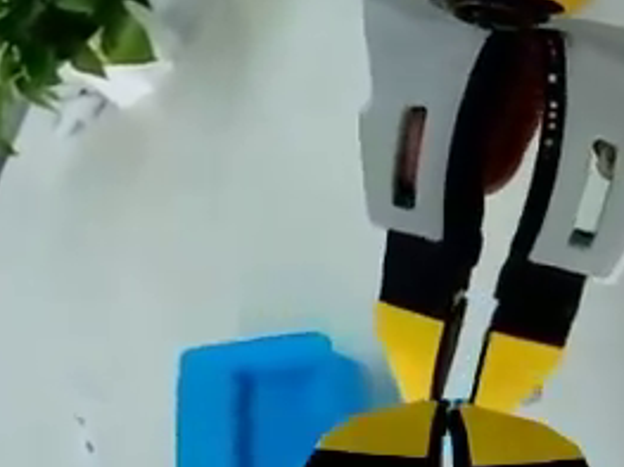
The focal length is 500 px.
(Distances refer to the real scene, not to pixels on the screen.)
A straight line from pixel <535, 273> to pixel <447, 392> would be 7.1 inches long.
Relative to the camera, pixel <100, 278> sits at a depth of 21.6 inches.
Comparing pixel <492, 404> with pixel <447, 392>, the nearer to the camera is pixel <492, 404>.
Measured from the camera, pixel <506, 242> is 11.9 inches away.
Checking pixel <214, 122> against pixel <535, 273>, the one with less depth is pixel <535, 273>.
